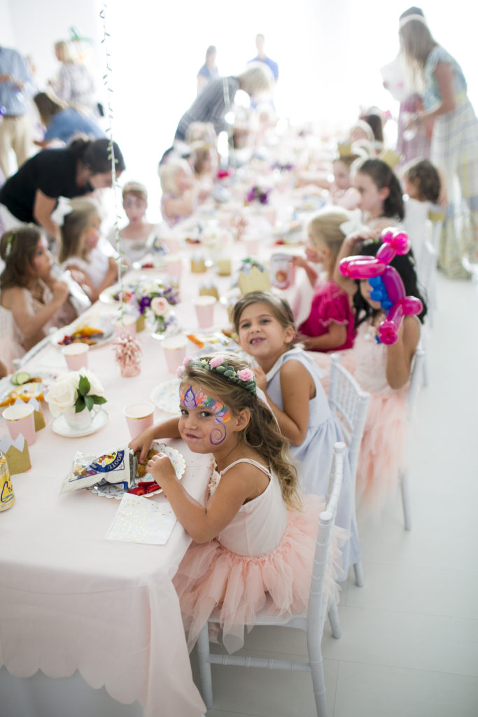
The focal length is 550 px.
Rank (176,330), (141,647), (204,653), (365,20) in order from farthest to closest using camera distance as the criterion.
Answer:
(365,20) > (176,330) > (204,653) > (141,647)

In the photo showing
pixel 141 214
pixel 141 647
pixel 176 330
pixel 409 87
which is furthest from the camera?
pixel 409 87

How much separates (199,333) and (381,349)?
2.36ft

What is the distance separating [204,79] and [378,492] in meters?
4.96

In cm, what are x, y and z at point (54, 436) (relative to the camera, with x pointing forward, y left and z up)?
(160, 54, -23)

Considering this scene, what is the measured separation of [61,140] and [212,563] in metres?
4.16

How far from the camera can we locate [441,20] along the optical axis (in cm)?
597

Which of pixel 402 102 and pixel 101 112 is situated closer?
pixel 402 102

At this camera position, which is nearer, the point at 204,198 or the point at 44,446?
the point at 44,446

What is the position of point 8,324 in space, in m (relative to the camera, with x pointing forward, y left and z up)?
(2.46, 1.03, 0.15)

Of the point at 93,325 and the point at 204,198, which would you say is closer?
the point at 93,325

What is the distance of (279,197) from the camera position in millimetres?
4324

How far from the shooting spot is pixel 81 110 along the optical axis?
15.4 feet

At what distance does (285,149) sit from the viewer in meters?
4.95

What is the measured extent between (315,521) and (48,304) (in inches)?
60.7

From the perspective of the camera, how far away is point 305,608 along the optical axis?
1409mm

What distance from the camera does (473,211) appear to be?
13.9 feet

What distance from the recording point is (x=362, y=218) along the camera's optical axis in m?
3.19

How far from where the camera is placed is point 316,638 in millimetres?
1381

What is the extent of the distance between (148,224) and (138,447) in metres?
2.20

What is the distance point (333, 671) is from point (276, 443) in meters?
0.74

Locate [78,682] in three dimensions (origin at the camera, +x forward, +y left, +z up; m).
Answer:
(1.30, 0.38, -0.77)

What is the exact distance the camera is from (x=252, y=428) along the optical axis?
149cm
